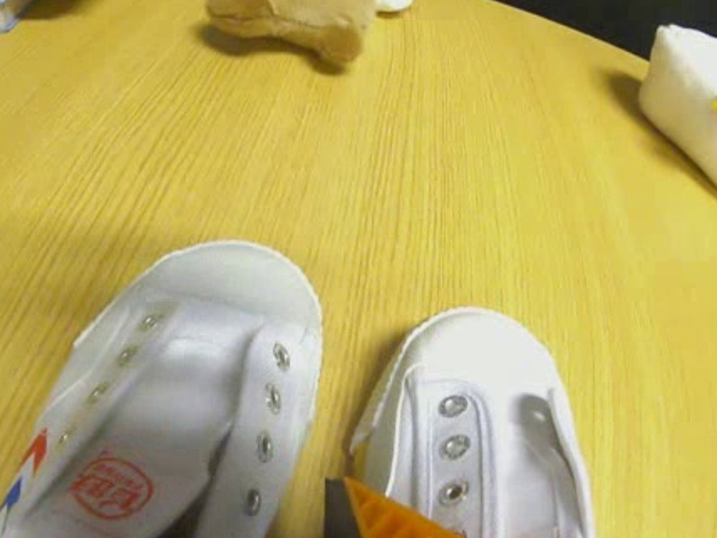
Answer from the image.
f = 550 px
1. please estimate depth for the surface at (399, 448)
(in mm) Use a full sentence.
The surface at (399, 448) is at a depth of 171 mm.
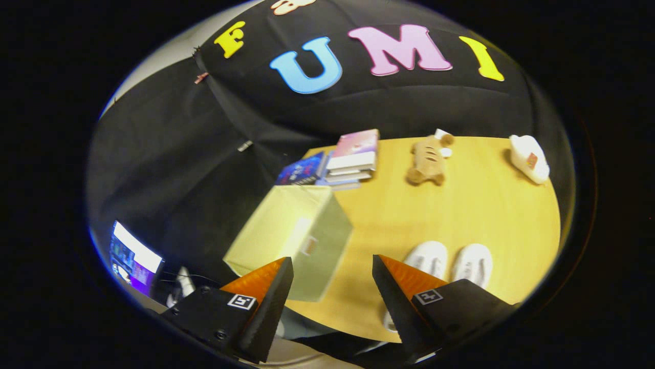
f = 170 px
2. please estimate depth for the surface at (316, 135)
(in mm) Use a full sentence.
The surface at (316, 135) is at a depth of 884 mm.
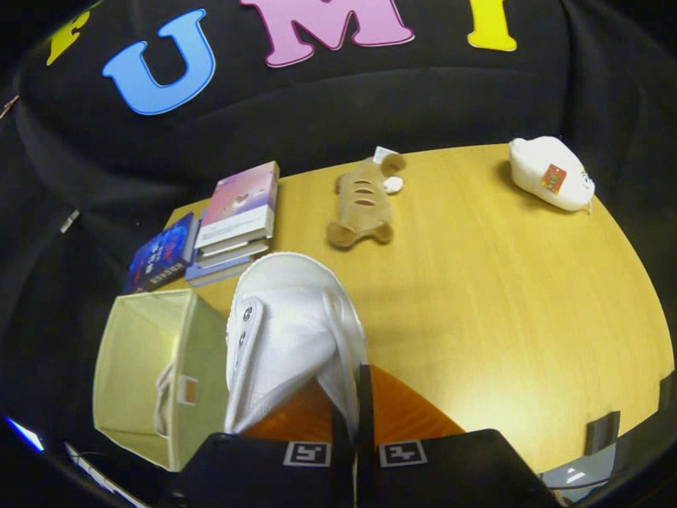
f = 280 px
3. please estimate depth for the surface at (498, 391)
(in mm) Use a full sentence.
The surface at (498, 391) is at a depth of 281 mm.
